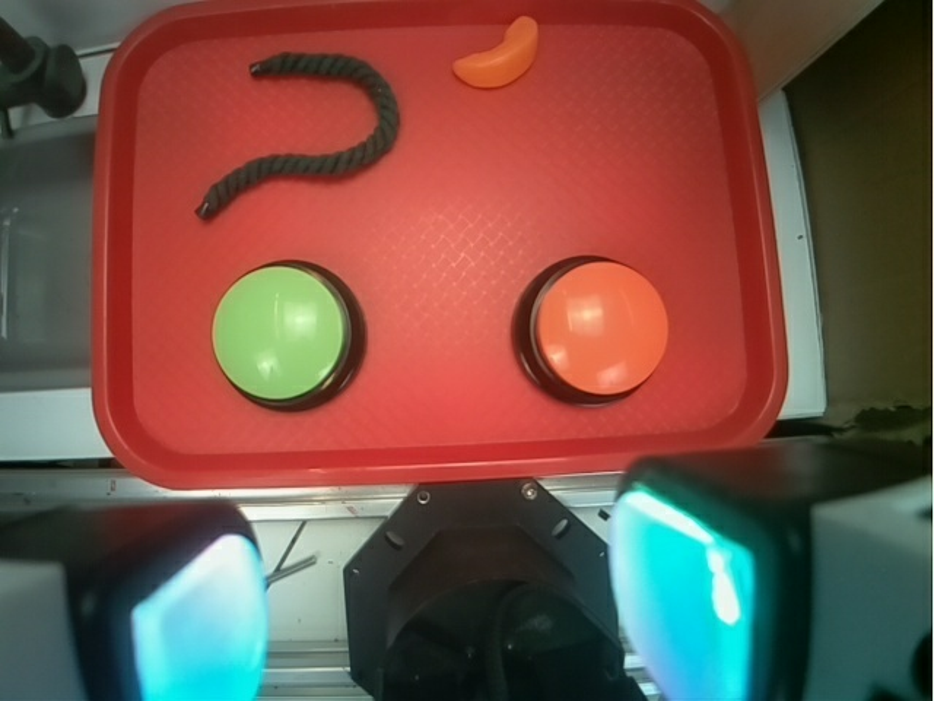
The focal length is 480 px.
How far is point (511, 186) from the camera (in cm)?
29.0
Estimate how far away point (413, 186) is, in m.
0.288
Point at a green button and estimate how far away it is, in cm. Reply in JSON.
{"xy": [283, 336], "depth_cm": 24.4}
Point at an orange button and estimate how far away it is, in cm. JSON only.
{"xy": [597, 327], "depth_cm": 25.4}
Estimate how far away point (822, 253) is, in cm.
30.1
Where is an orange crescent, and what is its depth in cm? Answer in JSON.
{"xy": [498, 60], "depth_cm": 28.5}
